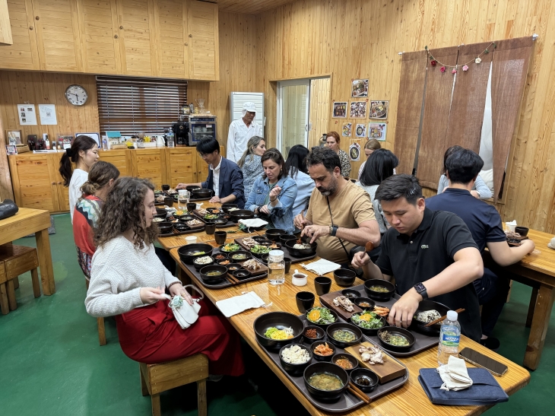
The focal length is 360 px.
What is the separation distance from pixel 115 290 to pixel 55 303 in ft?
7.50

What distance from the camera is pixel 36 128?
253 inches

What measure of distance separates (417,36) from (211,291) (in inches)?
186

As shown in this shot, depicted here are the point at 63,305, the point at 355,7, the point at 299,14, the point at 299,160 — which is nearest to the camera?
the point at 63,305

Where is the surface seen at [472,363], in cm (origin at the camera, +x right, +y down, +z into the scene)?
(76, 60, 140)

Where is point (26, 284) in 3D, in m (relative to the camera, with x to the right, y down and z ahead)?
(-2.73, 0.83, 3.91)

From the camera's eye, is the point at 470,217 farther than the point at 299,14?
No

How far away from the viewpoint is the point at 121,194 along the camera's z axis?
1.84 meters

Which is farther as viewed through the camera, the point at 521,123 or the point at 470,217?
the point at 521,123

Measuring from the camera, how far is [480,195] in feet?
13.1

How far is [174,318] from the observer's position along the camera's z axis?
1.94 meters

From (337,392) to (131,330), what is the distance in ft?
3.81

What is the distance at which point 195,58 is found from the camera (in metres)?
7.15

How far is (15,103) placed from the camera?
6.22 metres

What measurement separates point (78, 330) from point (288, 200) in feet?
6.99

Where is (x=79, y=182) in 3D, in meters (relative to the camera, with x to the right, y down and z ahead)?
(-1.80, -0.24, 3.27)

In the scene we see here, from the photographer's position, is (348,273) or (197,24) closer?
(348,273)

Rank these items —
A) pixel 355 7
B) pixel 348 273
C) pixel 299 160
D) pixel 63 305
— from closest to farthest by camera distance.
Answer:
pixel 348 273
pixel 63 305
pixel 299 160
pixel 355 7

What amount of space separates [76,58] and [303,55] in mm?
4082

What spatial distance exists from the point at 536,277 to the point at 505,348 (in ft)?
2.53

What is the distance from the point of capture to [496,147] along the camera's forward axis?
421 cm

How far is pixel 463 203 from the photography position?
2436 mm

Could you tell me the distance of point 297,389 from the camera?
4.15ft
